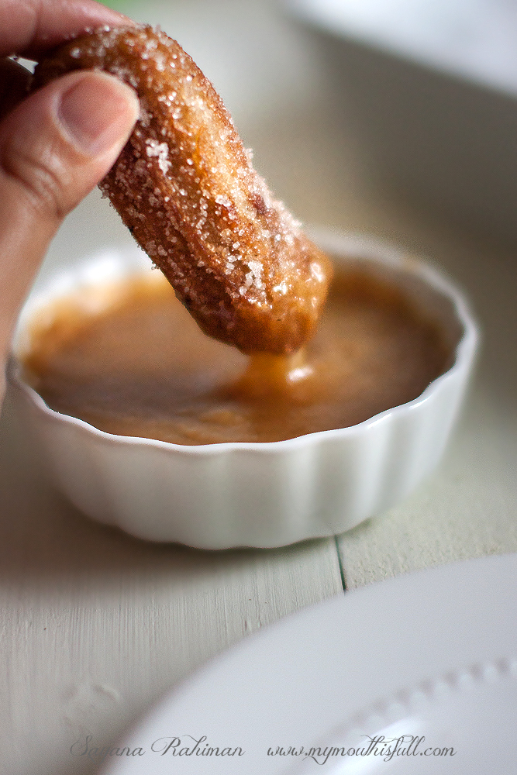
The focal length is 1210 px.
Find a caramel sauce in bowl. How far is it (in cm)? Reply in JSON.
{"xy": [240, 412], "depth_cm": 29.3}
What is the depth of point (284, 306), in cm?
28.3
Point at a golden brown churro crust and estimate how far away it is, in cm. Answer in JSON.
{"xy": [201, 196], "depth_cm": 26.4}
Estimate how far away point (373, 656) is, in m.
0.24
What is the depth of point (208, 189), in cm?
26.4
